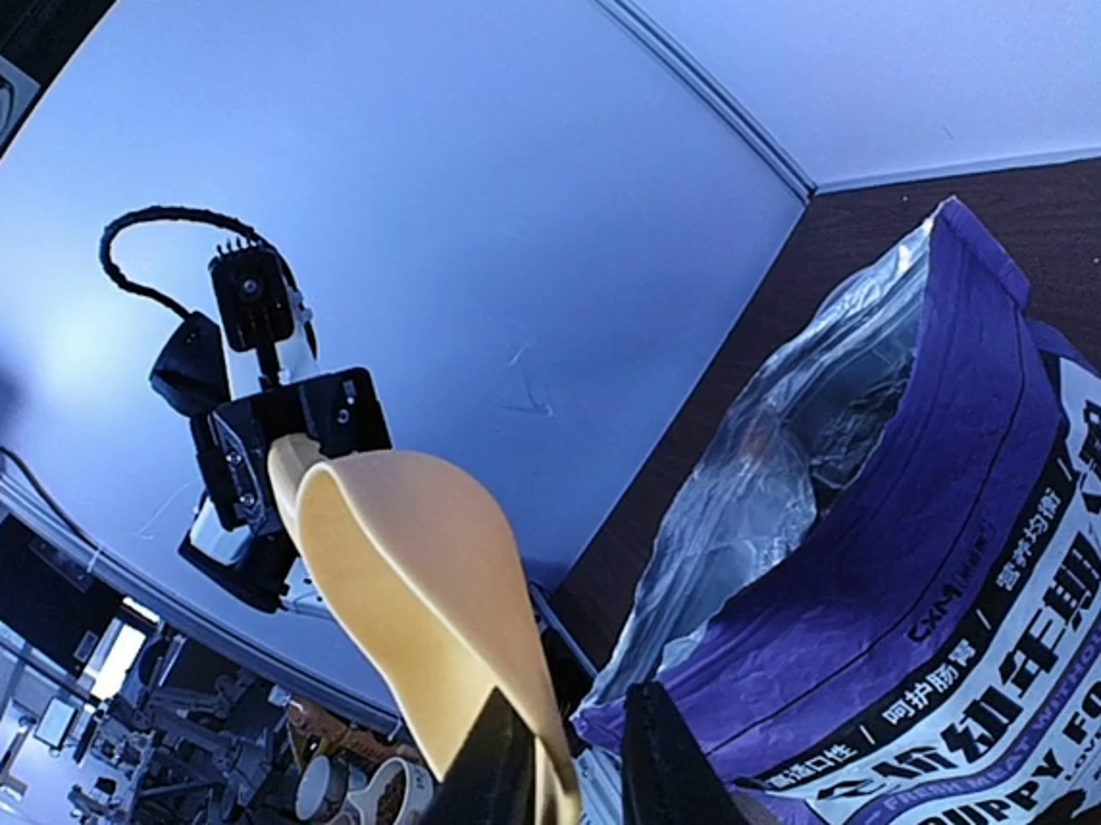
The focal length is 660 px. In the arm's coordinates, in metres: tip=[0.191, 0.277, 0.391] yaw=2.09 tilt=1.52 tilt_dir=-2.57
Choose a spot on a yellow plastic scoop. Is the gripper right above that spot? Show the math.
Yellow plastic scoop: at (410, 554)
Spot straight below the gripper: (578, 708)
Offset right in the image ≈ -0.004 m
Offset up in the image ≈ 0.015 m
Image right, in the arm's axes = (cos(yaw), sin(yaw)) = (cos(2.09), sin(2.09)) = (-0.496, 0.868)
Image up, in the arm's axes = (-sin(yaw), cos(yaw)) = (-0.868, -0.496)
Move = offset right · image right + offset up · image up = -0.004 · (-0.496, 0.868) + 0.015 · (-0.868, -0.496) = (-0.011, -0.011) m
Target = tip + move = (0.191, 0.277) + (-0.011, -0.011) = (0.180, 0.266) m
Distance to move = √((-0.011)² + (-0.011)²) = 0.016 m
Lined up (within 0.02 m)? 0.016 < 0.02, so yes
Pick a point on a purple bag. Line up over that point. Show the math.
Purple bag: at (953, 660)
Spot straight below the gripper: (578, 708)
Offset right in the image ≈ 0.030 m
Offset up in the image ≈ 0.040 m
Image right, in the arm's axes = (cos(yaw), sin(yaw)) = (cos(2.09), sin(2.09)) = (-0.496, 0.868)
Image up, in the arm's axes = (-sin(yaw), cos(yaw)) = (-0.868, -0.496)
Move = offset right · image right + offset up · image up = 0.030 · (-0.496, 0.868) + 0.040 · (-0.868, -0.496) = (-0.050, 0.006) m
Target = tip + move = (0.191, 0.277) + (-0.050, 0.006) = (0.141, 0.283) m
Distance to move = √((-0.050)² + 0.006²) = 0.050 m
Lined up before the move (within 0.02 m)? 0.050 ≥ 0.02, so no
